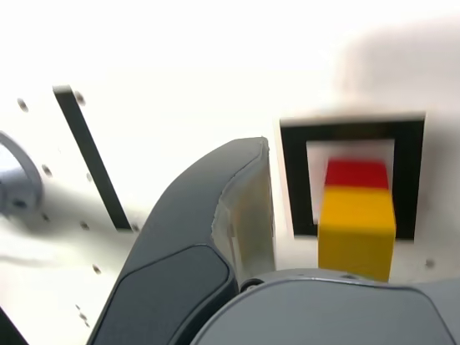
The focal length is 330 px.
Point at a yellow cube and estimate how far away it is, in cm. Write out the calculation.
Location: (356, 222)
Edges: (319, 225), (394, 236)
Apparent size = √((394 - 319)² + (236 - 225)²) = 76 px
Actual size ≈ 4.0 cm
Depth = focal length × actual size / apparent size = 330 × 4.0 / 76 = 17.4 cm
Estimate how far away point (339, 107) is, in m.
0.222
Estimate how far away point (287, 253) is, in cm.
29.9
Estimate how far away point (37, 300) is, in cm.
45.3
